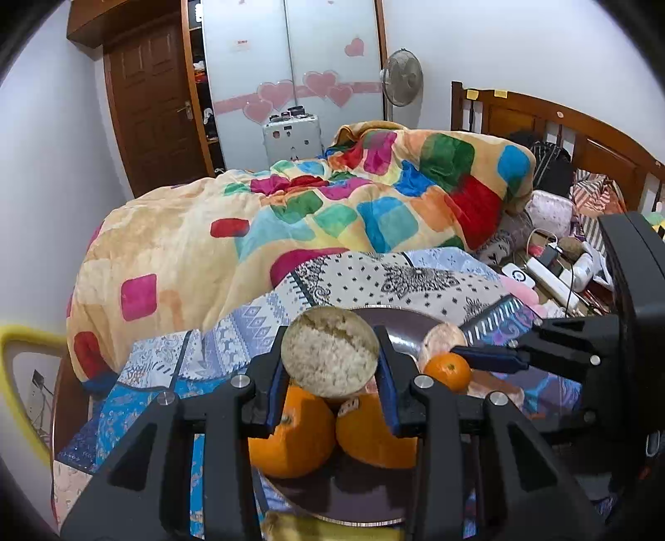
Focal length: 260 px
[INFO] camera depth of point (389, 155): 28 inches
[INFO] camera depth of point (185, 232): 19 inches
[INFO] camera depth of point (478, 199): 20 inches
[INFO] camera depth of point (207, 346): 13 inches
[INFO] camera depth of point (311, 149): 58 inches
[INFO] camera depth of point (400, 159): 27 inches
